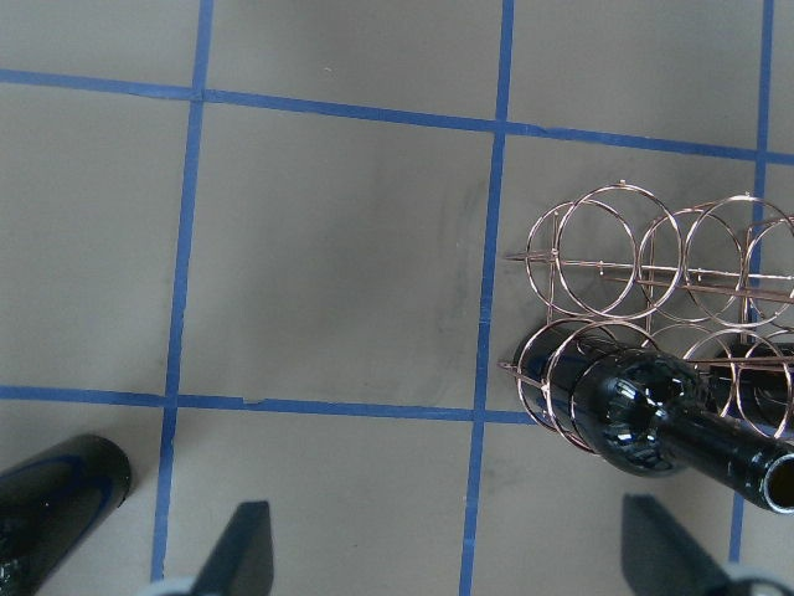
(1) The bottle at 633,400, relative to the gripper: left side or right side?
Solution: Right
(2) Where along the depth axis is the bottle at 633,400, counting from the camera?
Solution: 30.8 centimeters
